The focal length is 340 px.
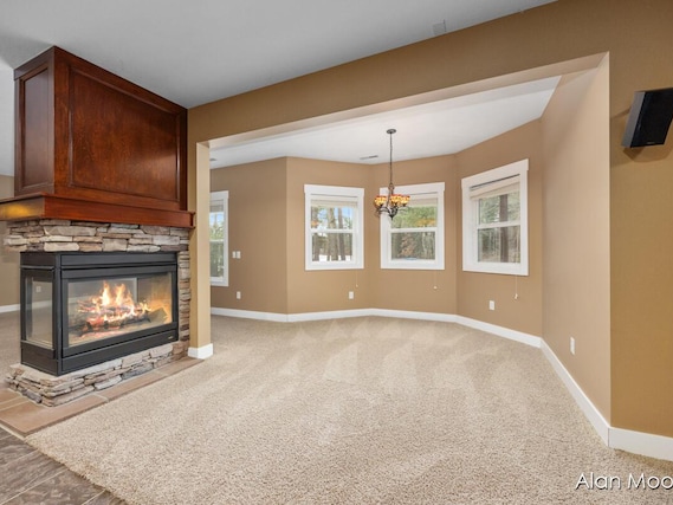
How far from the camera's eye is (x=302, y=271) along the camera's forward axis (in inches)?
219

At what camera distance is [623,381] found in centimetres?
201

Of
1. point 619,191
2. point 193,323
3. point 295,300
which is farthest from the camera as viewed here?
point 295,300

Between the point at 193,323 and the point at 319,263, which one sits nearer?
the point at 193,323

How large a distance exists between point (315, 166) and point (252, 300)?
2.54 metres

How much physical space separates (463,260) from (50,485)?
500 cm

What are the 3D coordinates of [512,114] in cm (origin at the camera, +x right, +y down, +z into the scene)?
(200, -157, 383)

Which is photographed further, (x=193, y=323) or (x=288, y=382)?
(x=193, y=323)

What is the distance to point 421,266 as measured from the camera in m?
5.61

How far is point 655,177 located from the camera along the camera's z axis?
1.91 metres

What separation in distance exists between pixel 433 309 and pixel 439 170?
2255 millimetres

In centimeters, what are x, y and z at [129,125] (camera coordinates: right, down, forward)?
(-191, -117, 306)

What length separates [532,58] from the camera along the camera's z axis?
2126 millimetres

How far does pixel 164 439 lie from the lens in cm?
210

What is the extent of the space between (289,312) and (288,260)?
0.85 m

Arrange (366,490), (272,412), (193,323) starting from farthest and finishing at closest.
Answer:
(193,323)
(272,412)
(366,490)

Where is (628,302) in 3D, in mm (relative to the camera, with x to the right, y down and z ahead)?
(1700, 289, 1980)

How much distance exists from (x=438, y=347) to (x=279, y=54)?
3.50 meters

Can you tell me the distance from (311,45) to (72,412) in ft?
10.6

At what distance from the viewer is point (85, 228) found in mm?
2721

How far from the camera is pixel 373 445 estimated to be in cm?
204

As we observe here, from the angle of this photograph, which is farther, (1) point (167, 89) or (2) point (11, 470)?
(1) point (167, 89)

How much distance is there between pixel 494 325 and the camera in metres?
4.64
